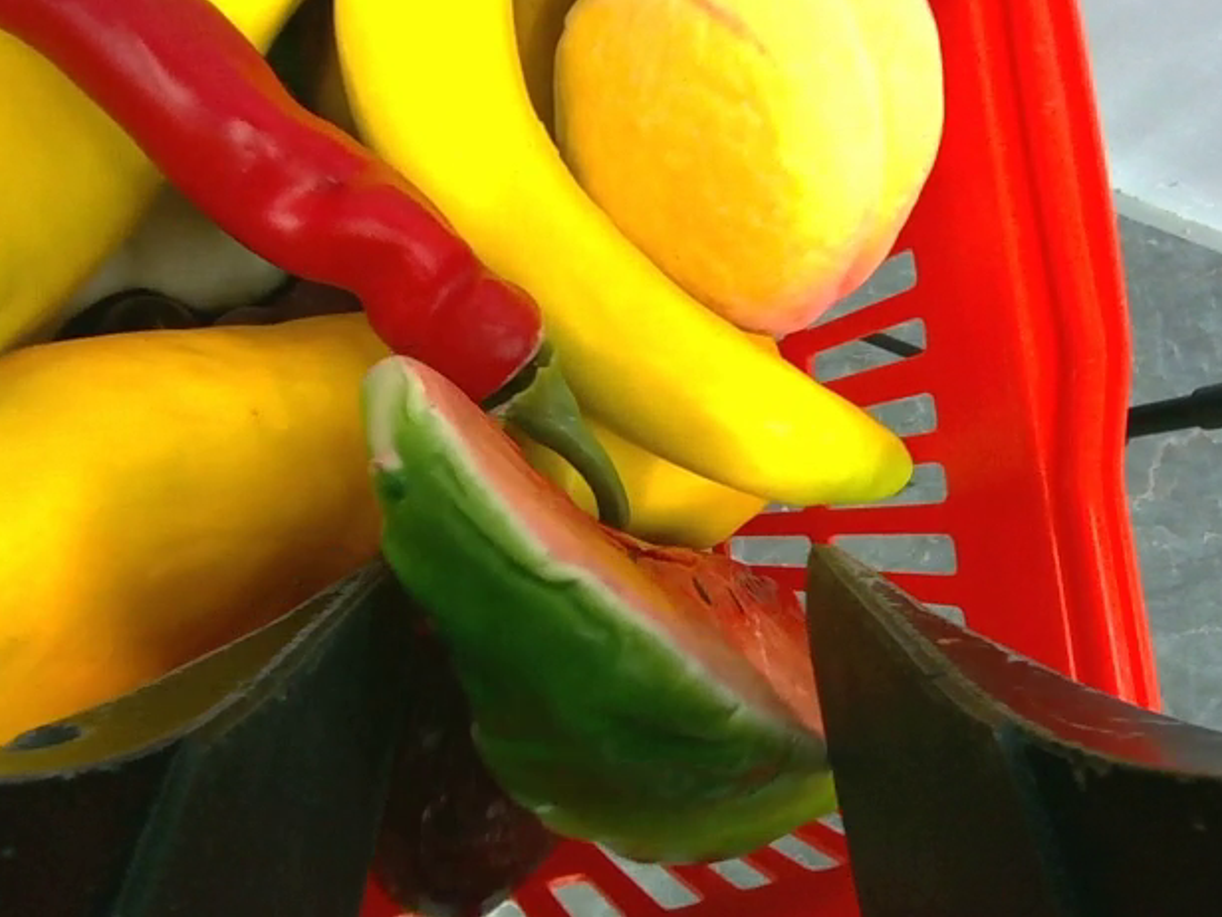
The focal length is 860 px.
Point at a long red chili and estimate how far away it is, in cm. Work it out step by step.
Location: (310, 201)
Edge pixels: (202, 209), (293, 101)
Span in the image = sqrt((293 - 202)^2 + (209 - 101)^2) = 141 px
Physical span ≈ 2.0 cm
Depth = focal length * physical span / span in the image = 860 * 2.0 / 141 = 12.2 cm
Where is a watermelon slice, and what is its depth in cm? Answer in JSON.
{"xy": [625, 640], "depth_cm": 10.6}
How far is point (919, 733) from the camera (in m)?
0.093
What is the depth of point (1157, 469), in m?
0.503
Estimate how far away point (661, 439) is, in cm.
16.9
